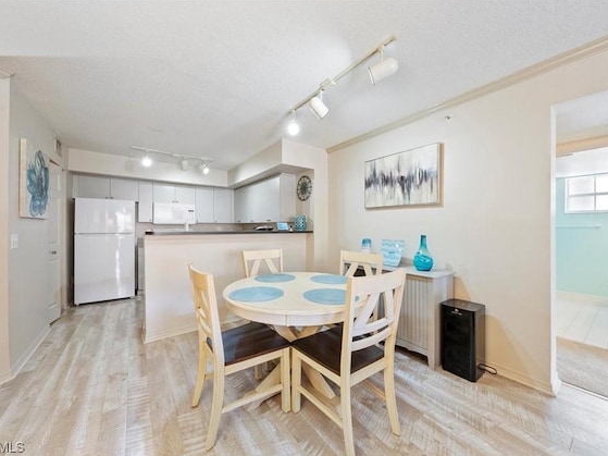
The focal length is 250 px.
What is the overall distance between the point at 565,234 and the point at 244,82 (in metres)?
5.22

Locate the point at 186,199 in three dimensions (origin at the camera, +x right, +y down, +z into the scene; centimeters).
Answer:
(-228, -54, 483)

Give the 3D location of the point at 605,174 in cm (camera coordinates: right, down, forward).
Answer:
(434, -77, 379)

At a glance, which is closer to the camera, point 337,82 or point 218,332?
point 218,332

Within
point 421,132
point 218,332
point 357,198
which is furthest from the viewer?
point 357,198

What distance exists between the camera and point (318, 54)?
5.50 feet

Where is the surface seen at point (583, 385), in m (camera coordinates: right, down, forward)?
(1.98, 1.12, 1.85)

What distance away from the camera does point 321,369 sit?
1.37 m

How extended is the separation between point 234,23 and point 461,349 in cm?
267

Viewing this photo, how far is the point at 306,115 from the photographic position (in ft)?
8.57

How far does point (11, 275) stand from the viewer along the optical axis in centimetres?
189

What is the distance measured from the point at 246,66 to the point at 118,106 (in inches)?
58.0

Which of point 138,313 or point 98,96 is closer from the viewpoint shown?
point 98,96

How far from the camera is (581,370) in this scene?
204 cm

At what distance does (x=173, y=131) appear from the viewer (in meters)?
2.98

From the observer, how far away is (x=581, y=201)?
399cm

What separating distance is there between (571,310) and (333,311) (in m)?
4.01

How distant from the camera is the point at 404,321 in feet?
7.63

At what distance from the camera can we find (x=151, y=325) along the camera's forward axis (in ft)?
8.31

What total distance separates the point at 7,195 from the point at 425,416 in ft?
10.8

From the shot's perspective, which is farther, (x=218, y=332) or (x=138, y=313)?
(x=138, y=313)

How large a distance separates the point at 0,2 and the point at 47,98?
1.24 metres

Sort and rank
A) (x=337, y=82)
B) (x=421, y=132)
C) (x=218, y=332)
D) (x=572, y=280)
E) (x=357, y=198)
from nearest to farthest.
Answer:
(x=218, y=332) < (x=337, y=82) < (x=421, y=132) < (x=357, y=198) < (x=572, y=280)
